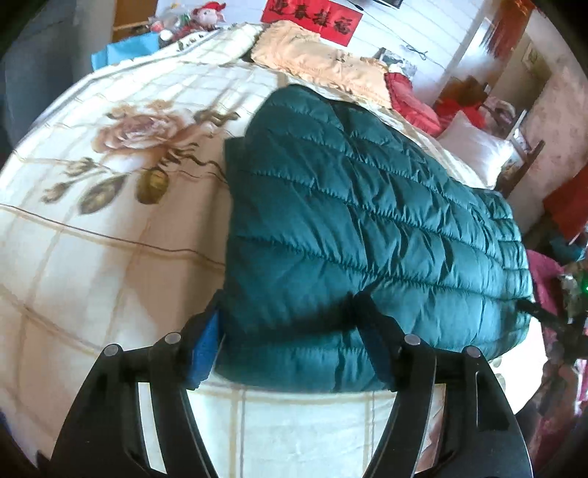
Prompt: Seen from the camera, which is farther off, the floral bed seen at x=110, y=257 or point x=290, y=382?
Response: The floral bed seen at x=110, y=257.

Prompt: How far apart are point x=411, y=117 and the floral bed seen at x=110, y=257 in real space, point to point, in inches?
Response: ~45.1 inches.

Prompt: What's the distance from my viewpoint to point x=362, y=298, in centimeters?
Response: ~10.7 centimeters.

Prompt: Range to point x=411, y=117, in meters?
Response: ~0.828 meters.

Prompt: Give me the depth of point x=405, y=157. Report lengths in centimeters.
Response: ~17.2 centimeters.

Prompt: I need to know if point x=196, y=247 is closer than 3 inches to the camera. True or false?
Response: False.

